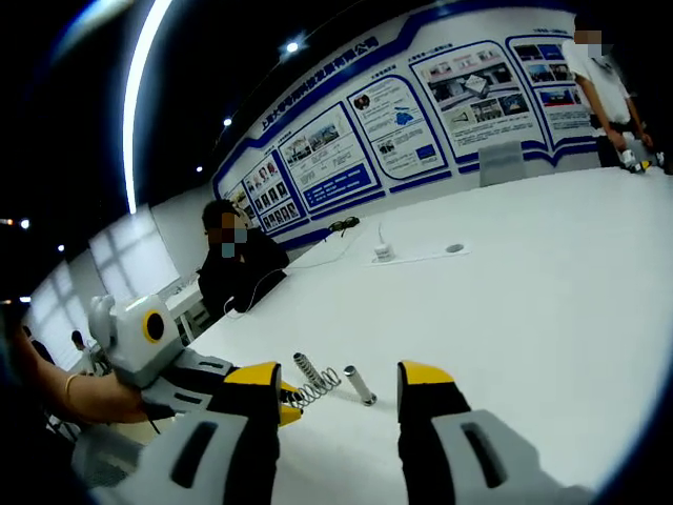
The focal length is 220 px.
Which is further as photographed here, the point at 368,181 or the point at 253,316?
the point at 368,181

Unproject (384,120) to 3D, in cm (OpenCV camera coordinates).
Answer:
(43.7, -138.6, 184.6)

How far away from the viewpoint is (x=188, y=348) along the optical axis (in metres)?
0.176

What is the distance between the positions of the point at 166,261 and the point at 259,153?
2.893 m

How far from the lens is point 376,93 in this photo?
1.710 m

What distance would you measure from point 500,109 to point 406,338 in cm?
211.9

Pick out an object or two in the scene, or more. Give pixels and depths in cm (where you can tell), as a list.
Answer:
- pin (357,385): 19.2 cm
- spring (315,387)

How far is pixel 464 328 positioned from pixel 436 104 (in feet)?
6.830

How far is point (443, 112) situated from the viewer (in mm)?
1504

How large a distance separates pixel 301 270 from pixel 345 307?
0.399 metres

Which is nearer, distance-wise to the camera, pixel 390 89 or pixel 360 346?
pixel 360 346

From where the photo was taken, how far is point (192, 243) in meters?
3.959

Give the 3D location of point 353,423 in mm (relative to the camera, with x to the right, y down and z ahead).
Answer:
(14, 170, 185)

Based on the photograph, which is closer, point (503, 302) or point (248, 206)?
point (503, 302)

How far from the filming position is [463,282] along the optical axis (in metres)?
0.322

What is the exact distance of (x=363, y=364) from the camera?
10.44 inches

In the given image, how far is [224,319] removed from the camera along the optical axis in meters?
0.667

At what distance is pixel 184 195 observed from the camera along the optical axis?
384.0 centimetres
